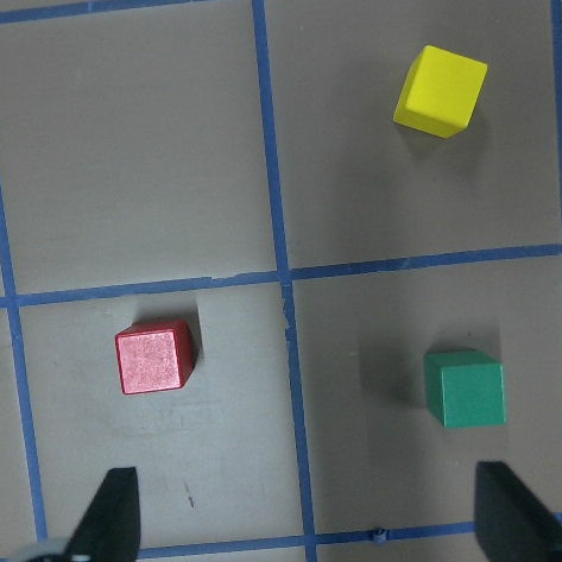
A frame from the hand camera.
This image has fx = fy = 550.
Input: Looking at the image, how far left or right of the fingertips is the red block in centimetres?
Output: 9.8 left
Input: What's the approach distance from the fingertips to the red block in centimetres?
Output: 27.6
